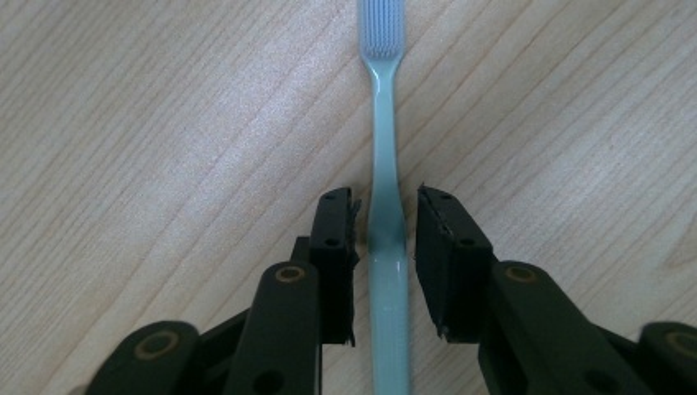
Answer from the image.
1. From where this photo was taken, how far away is the pale blue-green toothbrush at (x=387, y=148)?
Close to 10.6 centimetres.
2. Estimate the camera's range to the surface at (x=390, y=231).
The depth is 10.4 centimetres.
3. Could you estimate how far the surface at (x=595, y=232) is from the camera?
Depth: 11.3 centimetres.
4. Using depth, how far is the surface at (x=217, y=295) from the pale blue-green toothbrush at (x=387, y=148)?
approx 7.6 centimetres
